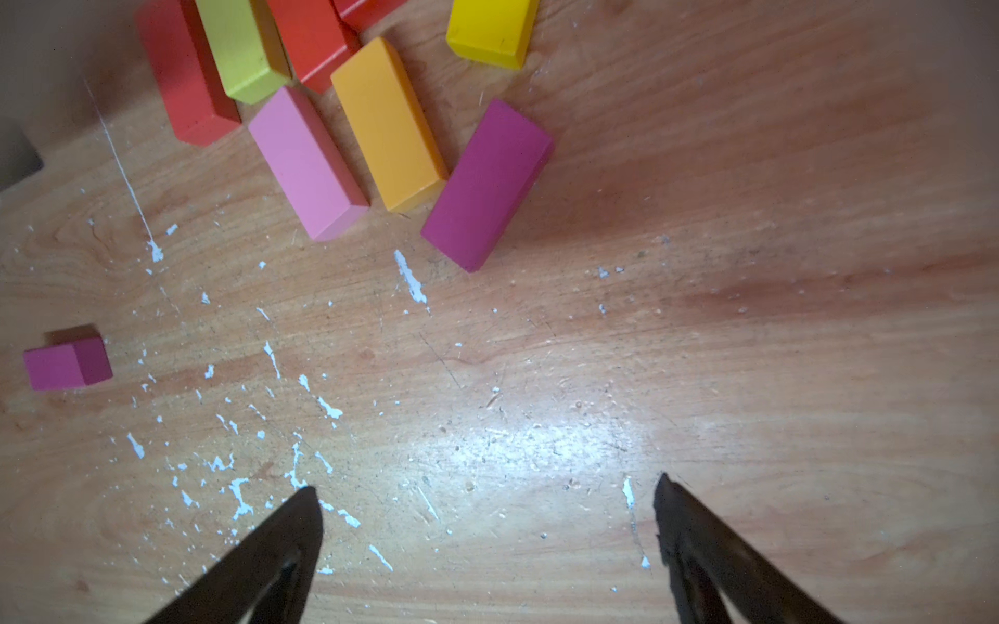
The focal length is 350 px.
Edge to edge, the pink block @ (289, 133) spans 1.3 in.
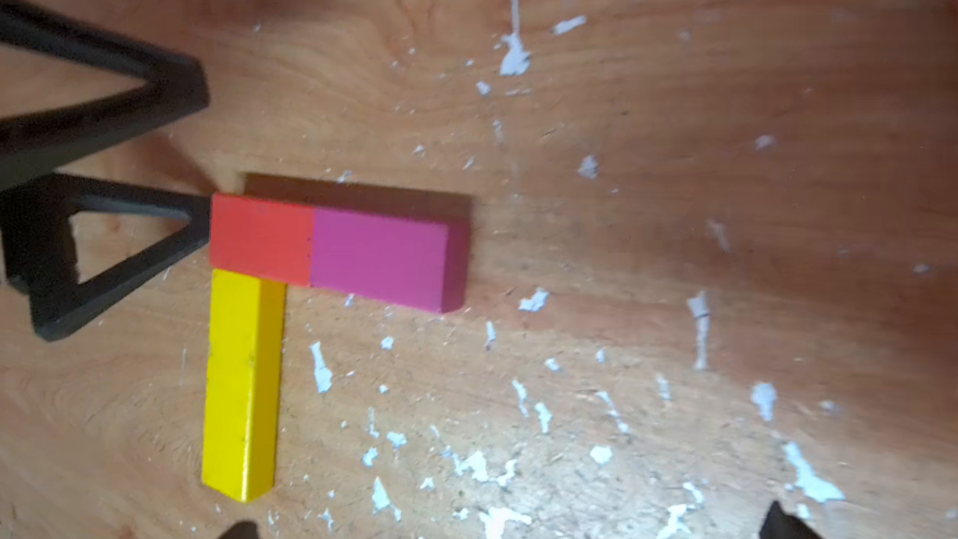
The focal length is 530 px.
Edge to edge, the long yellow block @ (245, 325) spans 1.3 in.
